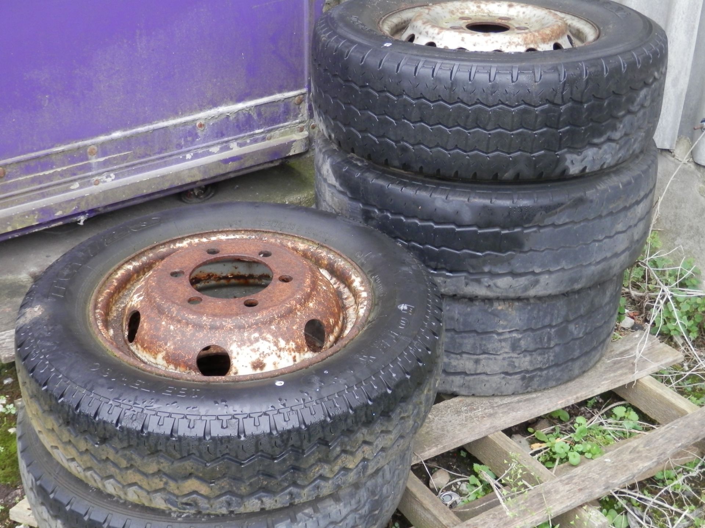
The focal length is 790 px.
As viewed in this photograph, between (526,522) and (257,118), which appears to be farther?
(257,118)

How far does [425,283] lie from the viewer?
204cm

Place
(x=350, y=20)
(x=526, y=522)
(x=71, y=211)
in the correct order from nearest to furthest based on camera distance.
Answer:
(x=526, y=522) → (x=350, y=20) → (x=71, y=211)

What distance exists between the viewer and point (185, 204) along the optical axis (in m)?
3.61

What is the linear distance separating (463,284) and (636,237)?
0.62 metres

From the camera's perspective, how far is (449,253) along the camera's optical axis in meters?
2.38

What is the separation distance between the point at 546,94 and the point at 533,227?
1.30 feet

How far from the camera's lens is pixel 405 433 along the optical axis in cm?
185

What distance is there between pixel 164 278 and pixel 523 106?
1067 millimetres

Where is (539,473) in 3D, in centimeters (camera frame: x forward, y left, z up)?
(238, -57, -64)

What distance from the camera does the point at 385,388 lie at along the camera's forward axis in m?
1.72

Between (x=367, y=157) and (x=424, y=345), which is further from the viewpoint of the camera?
(x=367, y=157)

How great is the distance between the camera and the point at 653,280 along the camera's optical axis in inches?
138

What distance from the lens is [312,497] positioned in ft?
5.62

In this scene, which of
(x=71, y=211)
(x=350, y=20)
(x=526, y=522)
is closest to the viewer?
(x=526, y=522)

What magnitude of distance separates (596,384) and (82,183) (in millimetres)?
2104

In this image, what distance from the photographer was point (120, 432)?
5.23 feet

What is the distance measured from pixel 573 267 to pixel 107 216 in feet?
6.77

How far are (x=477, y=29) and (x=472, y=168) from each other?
2.44 feet

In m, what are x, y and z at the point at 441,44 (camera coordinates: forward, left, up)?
(2.56, -0.29, 0.72)

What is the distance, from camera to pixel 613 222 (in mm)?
2439

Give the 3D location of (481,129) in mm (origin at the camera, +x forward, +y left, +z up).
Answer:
(2197, -359, 374)

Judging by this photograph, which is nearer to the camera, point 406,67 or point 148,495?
point 148,495
